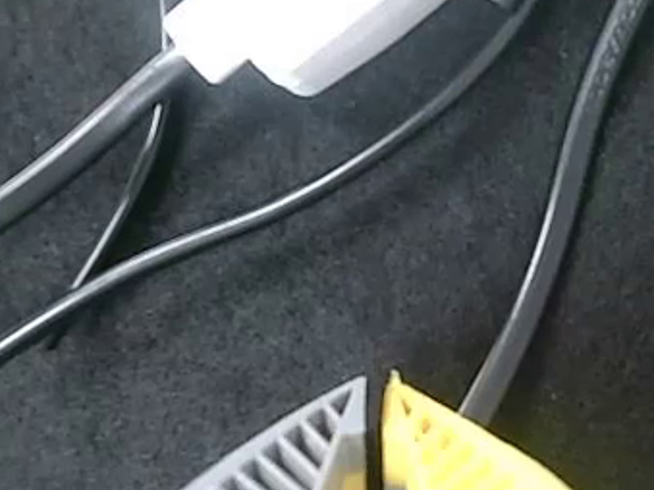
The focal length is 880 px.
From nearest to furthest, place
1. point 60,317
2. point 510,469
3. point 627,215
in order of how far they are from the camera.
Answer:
point 510,469, point 627,215, point 60,317

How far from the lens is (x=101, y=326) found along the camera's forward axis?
0.145 m

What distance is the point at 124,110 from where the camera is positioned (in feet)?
0.443

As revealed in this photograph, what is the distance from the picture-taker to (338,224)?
0.136 meters

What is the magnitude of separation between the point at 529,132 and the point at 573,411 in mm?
42

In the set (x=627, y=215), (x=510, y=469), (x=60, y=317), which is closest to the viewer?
(x=510, y=469)

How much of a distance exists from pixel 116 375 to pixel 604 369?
0.076 m

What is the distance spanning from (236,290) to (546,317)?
4.8 centimetres

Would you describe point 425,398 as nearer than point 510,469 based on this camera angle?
No

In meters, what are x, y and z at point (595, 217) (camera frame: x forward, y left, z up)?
(0.125, -0.039, 0.004)

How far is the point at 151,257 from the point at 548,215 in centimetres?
6.2

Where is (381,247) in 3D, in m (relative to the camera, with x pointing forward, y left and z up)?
(0.134, -0.008, 0.000)

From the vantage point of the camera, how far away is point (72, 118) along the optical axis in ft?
0.488

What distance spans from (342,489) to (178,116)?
66 mm

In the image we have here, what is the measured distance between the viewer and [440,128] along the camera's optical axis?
0.434 feet

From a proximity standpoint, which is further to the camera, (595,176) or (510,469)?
(595,176)

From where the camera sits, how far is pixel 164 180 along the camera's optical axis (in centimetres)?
14.4

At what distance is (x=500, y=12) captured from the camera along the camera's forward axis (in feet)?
0.428

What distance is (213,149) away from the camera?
142mm

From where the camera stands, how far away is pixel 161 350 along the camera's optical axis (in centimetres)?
14.2

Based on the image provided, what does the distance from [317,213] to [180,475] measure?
0.152ft

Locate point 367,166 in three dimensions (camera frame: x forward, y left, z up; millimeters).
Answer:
(135, -6, 12)
